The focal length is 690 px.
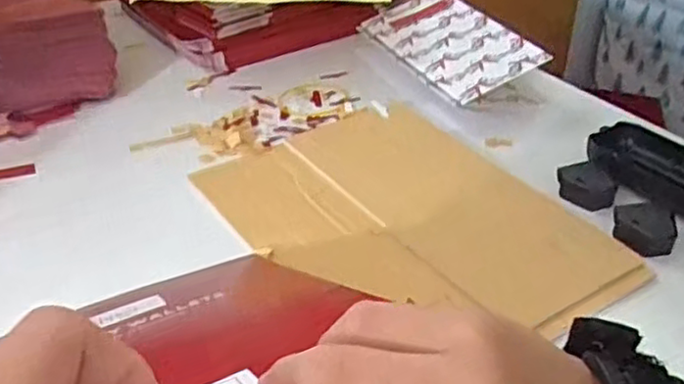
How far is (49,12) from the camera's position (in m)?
0.576

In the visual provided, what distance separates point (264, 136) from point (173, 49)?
0.598ft

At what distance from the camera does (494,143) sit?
21.50 inches

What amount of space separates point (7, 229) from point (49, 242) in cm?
2.9

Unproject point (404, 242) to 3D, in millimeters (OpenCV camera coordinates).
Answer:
(40, 32, 436)

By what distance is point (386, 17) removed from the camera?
0.658 metres

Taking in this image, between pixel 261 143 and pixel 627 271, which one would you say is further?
pixel 261 143

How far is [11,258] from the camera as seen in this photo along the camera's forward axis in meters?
0.435

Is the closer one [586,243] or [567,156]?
[586,243]

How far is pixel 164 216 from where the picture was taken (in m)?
0.471

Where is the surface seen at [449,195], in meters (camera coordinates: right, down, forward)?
(0.073, 0.002, 0.464)

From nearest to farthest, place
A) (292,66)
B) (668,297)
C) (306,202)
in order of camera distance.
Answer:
(668,297), (306,202), (292,66)

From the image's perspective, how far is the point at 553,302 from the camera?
15.46 inches

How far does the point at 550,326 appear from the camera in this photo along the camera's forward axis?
1.242 ft

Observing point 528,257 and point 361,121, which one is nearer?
point 528,257

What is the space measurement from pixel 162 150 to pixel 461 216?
0.775 feet

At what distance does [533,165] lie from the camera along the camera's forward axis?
510 mm

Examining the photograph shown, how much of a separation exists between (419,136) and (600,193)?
13.9cm

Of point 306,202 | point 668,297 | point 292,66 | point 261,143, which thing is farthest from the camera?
point 292,66

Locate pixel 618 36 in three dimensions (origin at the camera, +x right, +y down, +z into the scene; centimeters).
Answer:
(55.1, -30.9, 136.2)

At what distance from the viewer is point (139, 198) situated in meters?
0.486

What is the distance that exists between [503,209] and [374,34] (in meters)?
0.258

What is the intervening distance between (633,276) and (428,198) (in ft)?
0.454
